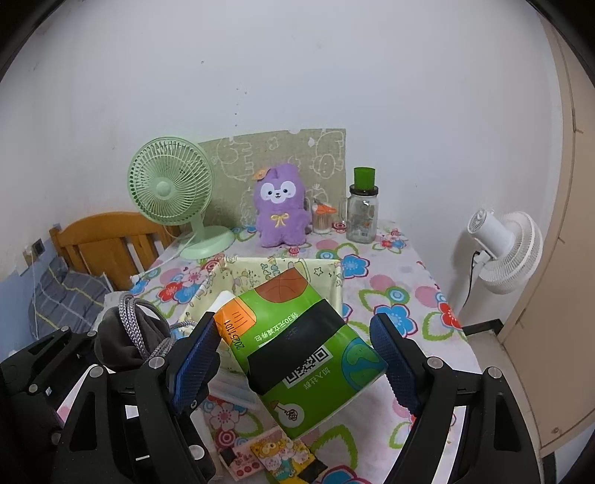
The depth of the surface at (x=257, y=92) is 49.6 cm.
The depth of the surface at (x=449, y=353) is 26.8 cm.
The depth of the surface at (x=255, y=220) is 70.2 cm.
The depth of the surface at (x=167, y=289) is 45.9 cm.
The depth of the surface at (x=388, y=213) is 66.0 cm.
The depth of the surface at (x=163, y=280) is 48.5 cm.
